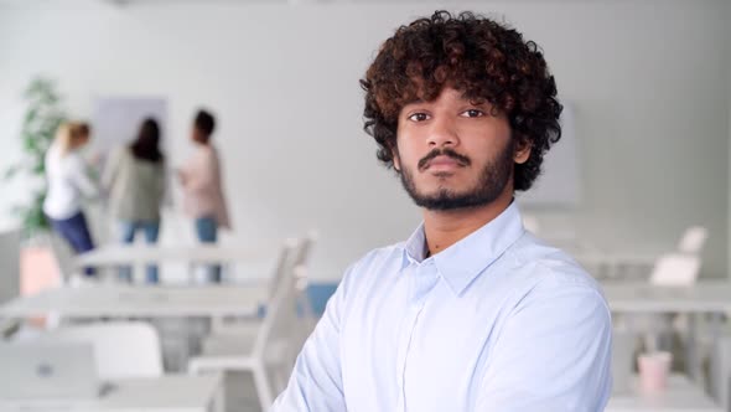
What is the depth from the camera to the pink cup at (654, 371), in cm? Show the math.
Edges: (655, 351), (655, 392)
Physical span across the view ≈ 13.2 cm
Apparent span = 392 − 351 = 41 px
Focal length ≈ 900 px
Depth = focal length × physical span / apparent span = 900 × 13.2 / 41 = 289.8 cm
